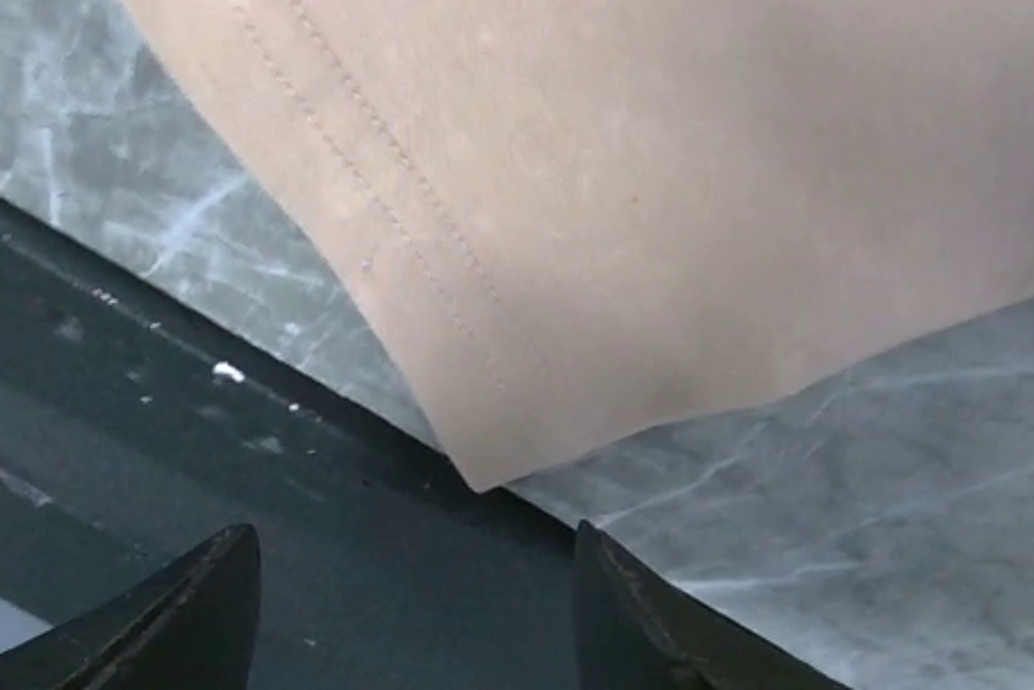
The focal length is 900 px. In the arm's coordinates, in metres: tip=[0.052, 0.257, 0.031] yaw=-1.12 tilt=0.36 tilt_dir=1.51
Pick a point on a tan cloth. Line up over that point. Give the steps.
Tan cloth: pixel (636, 165)
Where the gripper would land: (450, 472)
Gap right in the picture ≈ 0.026 m
Gap up in the picture ≈ 0.061 m
Picture right, in the arm's axes = (cos(yaw), sin(yaw)) = (cos(-1.12), sin(-1.12)) = (0.436, -0.900)
Picture up, in the arm's axes = (-sin(yaw), cos(yaw)) = (0.900, 0.436)
Move = gap right * picture right + gap up * picture up = 0.026 * (0.436, -0.900) + 0.061 * (0.900, 0.436) = (0.066, 0.003) m
Target = tip + move = (0.052, 0.257) + (0.066, 0.003) = (0.118, 0.260) m
Distance to move = sqrt(0.066^2 + 0.003^2) = 0.066 m
Lined up already (within 0.02 m)? 0.066 >= 0.02, so no
